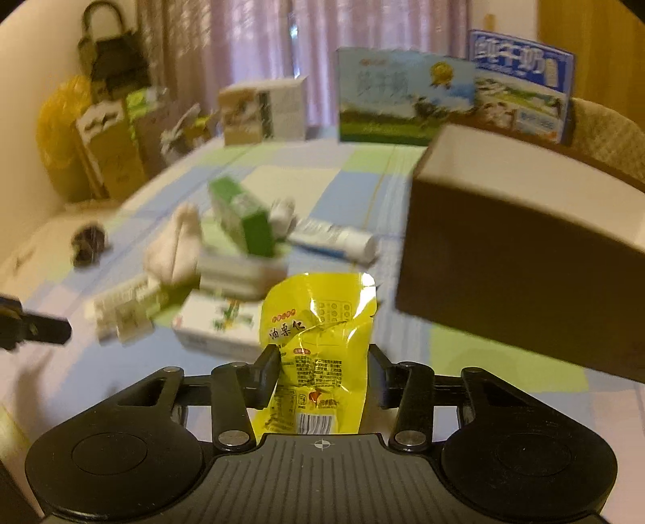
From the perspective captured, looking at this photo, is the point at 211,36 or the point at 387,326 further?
the point at 211,36

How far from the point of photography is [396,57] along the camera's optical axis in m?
0.438

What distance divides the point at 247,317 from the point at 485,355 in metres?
0.183

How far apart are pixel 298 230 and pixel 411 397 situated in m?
0.269

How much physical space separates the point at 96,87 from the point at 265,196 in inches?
64.41

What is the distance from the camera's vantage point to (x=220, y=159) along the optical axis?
21.61 inches

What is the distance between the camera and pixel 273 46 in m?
1.200

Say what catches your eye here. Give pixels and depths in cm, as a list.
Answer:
- table (504, 363): 19.6 cm
- yellow pouch (319, 347): 13.6 cm
- brown box (524, 274): 16.6 cm

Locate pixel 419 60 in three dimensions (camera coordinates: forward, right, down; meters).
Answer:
(0.434, 0.183, -0.410)

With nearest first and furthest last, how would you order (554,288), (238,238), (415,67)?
(554,288) < (238,238) < (415,67)

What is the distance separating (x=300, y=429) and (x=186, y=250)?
0.624 feet

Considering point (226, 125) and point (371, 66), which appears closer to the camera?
point (371, 66)

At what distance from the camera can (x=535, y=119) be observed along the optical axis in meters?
0.427

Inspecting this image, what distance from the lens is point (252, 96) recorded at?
52.5cm

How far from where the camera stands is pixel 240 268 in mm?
217

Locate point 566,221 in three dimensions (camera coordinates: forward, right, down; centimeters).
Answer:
(13.1, 14.3, -3.4)

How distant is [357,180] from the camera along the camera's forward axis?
0.438m

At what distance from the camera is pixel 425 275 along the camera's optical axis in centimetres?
21.0
